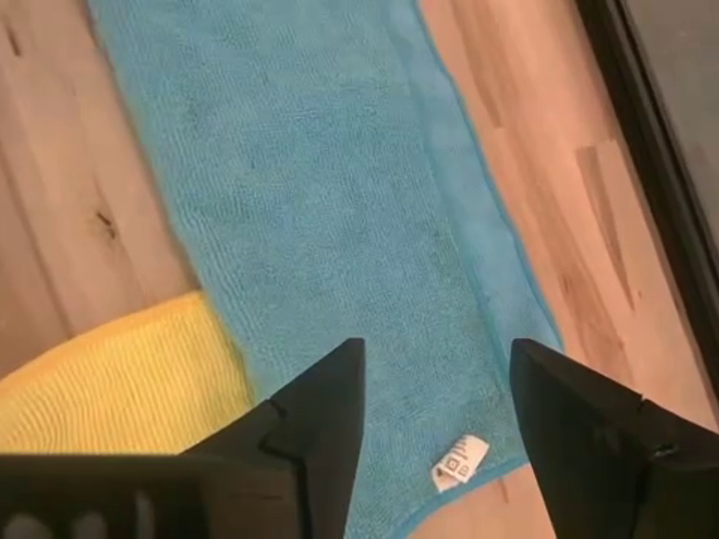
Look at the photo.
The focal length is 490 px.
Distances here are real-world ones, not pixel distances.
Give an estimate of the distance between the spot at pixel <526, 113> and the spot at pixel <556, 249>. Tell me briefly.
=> About 8.2 centimeters apart.
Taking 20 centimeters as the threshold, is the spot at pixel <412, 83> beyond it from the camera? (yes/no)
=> yes
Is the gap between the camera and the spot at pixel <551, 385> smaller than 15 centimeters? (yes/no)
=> yes
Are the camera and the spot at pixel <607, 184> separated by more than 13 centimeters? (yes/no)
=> yes
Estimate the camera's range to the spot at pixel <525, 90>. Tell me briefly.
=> Approximately 27.9 centimeters.
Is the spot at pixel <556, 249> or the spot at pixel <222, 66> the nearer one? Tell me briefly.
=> It looks like the spot at pixel <222, 66> is nearer.
